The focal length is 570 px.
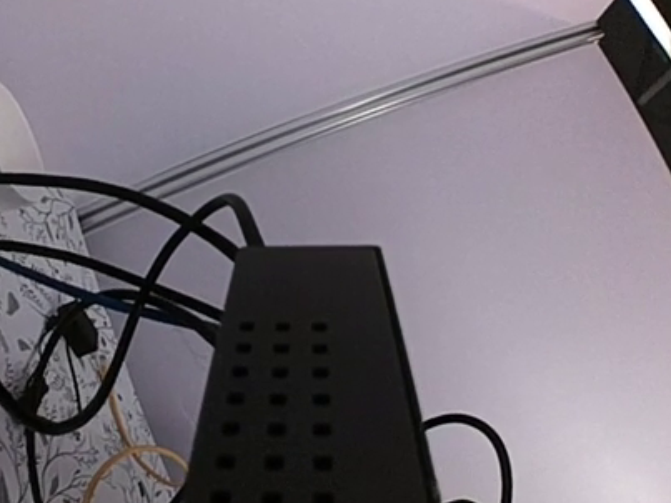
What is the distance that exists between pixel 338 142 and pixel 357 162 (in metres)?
0.043

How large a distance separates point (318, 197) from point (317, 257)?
74.8cm

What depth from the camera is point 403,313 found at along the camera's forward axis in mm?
816

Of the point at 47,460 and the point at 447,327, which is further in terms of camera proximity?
the point at 447,327

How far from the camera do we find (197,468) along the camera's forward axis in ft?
0.196

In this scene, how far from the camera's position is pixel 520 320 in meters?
0.826

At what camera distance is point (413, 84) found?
2.828 ft

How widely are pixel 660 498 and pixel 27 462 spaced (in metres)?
0.902

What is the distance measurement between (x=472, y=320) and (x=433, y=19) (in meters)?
0.431

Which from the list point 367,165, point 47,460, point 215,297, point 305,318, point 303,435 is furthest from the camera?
point 367,165

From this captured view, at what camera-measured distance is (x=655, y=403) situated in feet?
2.647

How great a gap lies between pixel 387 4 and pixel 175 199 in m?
0.420

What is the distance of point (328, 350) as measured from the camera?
0.078 meters

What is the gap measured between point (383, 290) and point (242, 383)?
0.029m

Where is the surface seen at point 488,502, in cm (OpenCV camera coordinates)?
(22.9, 36.8, 76.2)

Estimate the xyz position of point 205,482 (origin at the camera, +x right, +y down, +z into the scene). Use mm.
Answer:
(-14, 25, 58)

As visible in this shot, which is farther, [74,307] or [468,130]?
[468,130]

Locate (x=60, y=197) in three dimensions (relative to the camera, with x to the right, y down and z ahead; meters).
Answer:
(-0.371, -0.074, 0.704)

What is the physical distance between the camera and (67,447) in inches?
17.36

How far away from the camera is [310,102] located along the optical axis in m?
0.804

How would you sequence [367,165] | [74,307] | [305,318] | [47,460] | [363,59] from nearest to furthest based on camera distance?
[305,318]
[47,460]
[74,307]
[363,59]
[367,165]

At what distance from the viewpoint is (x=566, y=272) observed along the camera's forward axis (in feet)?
2.781

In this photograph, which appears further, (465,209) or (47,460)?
(465,209)
